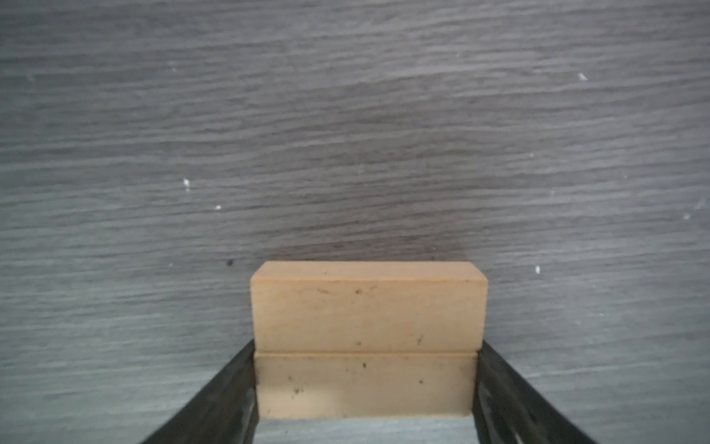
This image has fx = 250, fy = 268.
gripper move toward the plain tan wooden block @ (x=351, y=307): Left by 0.00 meters / up by 0.03 meters / back by 0.01 meters
